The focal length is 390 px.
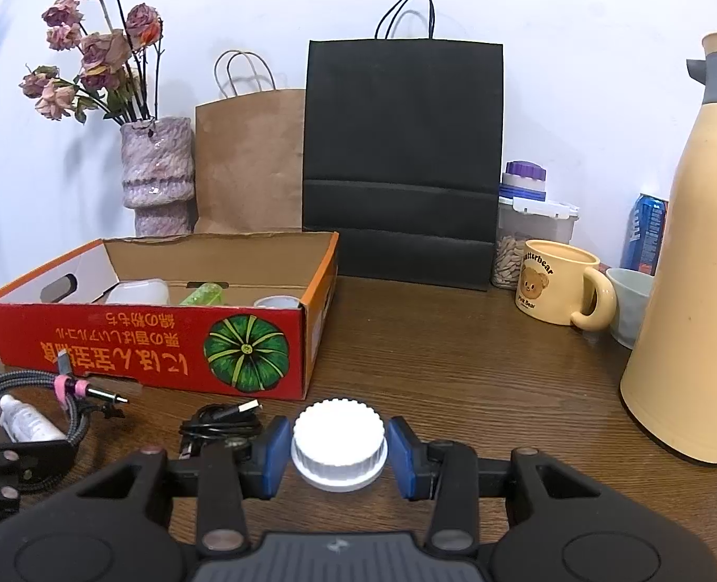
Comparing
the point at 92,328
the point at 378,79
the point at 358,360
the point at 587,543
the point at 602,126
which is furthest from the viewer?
the point at 602,126

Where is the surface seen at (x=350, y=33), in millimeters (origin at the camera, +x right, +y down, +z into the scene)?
(-8, -418, 531)

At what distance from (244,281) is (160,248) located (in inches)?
4.94

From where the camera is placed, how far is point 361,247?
52.3 cm

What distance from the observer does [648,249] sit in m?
0.484

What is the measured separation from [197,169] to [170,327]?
18.27 inches

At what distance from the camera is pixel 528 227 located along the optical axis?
0.474 meters

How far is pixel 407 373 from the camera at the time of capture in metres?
0.307

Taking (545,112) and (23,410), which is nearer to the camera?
(23,410)

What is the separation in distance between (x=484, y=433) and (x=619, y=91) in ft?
1.929

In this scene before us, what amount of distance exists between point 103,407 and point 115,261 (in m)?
0.346

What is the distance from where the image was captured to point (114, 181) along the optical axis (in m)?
0.714

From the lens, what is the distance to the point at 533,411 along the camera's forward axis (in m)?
0.262

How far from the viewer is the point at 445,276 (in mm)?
506

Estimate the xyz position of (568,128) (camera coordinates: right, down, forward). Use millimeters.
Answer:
(328, -263, 511)

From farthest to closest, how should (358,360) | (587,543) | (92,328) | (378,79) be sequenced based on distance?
(378,79) > (358,360) > (92,328) > (587,543)

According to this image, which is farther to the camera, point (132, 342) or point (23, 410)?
point (132, 342)

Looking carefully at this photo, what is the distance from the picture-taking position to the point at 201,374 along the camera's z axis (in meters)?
0.259

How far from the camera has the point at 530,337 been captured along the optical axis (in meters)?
0.378

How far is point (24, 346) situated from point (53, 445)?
19.8cm

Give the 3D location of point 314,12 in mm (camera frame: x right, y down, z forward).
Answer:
(-64, -468, 525)

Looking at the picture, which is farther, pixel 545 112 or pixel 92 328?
pixel 545 112

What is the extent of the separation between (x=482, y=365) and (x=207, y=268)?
1.143 feet
